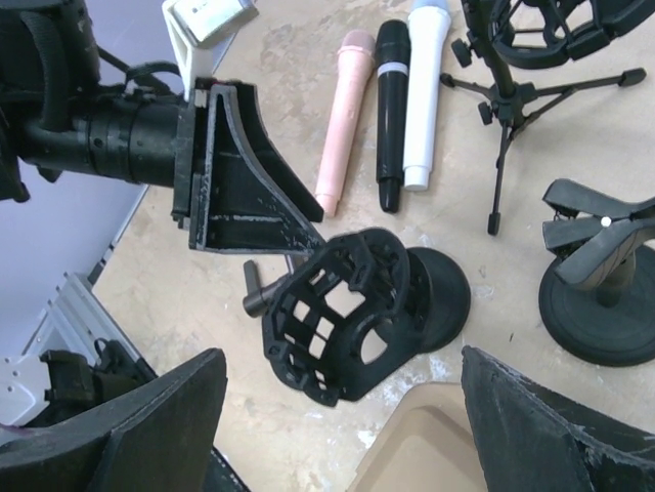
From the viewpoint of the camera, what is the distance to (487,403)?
120 mm

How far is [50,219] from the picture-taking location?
0.775m

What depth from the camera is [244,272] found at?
585mm

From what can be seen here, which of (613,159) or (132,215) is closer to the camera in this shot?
(613,159)

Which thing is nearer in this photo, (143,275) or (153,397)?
(153,397)

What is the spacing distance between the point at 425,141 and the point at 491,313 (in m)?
0.187

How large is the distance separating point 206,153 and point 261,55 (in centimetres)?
45.8

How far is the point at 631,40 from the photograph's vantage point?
1.292ft

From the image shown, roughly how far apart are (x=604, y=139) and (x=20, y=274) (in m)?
0.892

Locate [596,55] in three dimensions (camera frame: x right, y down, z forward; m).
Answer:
(0.253, -0.179, 0.407)

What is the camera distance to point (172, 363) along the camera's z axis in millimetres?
624

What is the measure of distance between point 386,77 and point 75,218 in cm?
61.7

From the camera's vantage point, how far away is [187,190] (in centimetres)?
24.6

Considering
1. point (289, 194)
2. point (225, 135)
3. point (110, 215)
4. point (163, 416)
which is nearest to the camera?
point (163, 416)

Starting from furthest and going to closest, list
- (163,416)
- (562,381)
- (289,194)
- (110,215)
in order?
(110,215) > (562,381) > (289,194) > (163,416)

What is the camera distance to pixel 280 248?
25.1cm

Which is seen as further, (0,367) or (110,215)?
(110,215)

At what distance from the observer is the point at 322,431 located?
1.600 ft

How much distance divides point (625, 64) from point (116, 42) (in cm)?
69.2

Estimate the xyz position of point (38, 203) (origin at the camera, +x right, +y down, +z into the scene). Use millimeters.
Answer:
(-478, -70, 748)

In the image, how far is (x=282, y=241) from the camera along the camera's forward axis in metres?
0.250

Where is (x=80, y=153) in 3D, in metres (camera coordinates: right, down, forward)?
(-0.141, -0.053, 0.258)

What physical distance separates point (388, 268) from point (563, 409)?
0.147 metres
